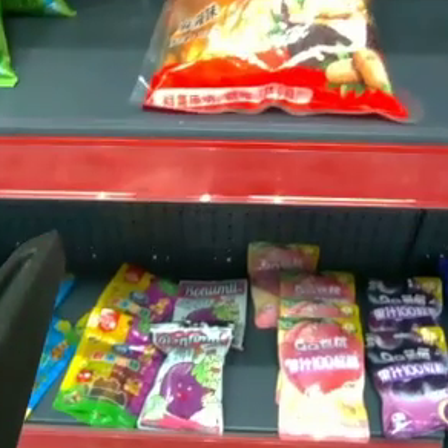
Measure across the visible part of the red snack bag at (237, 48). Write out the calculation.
Real span ≈ 15.9 cm
Edge pixels: (151, 45), (381, 55)
Span in the image = √((381 − 151)² + (55 − 45)²) = 230 px
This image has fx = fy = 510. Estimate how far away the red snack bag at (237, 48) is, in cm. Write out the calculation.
Depth = focal length × real span / span in the image = 510 × 15.9 / 230 = 35.3 cm
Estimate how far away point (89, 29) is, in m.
0.459
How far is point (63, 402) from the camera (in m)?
0.630
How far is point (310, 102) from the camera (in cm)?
33.5
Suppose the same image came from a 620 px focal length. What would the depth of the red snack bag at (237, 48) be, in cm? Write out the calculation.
Depth = focal length × real span / span in the image = 620 × 15.9 / 230 = 42.9 cm
